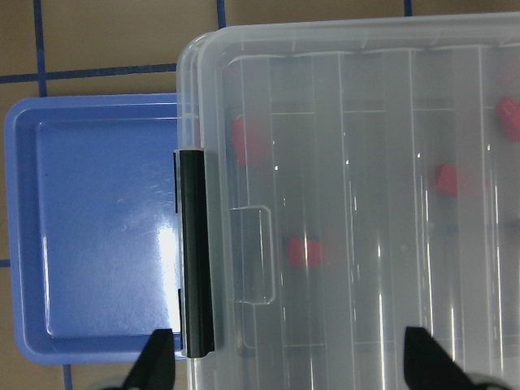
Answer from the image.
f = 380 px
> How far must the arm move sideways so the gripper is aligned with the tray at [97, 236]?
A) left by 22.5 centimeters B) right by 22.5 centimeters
A) left by 22.5 centimeters
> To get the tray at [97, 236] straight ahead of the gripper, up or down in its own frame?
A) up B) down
B) down
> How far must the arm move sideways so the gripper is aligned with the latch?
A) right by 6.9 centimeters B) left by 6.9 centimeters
B) left by 6.9 centimeters
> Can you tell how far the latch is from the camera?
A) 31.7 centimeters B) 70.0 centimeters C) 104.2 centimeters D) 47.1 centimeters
A) 31.7 centimeters
